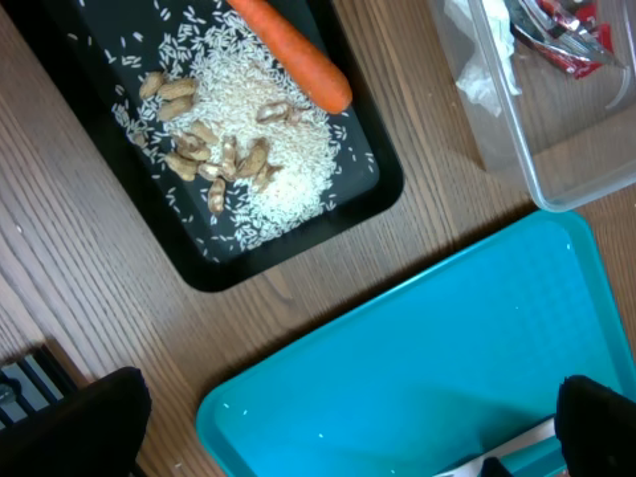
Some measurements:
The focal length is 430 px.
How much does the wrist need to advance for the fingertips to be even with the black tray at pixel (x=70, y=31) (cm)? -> 25.7
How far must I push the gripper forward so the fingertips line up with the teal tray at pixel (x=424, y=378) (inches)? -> 10.0
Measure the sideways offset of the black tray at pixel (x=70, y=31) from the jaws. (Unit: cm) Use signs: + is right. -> -19.6
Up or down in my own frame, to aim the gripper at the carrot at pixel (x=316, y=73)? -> up
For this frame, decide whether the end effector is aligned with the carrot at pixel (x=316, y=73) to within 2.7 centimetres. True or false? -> false
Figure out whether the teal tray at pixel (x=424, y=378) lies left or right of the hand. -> right
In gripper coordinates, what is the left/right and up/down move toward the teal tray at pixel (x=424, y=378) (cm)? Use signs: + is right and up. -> [7.0, -24.1]
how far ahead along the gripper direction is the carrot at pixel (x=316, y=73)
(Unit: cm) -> 26.0
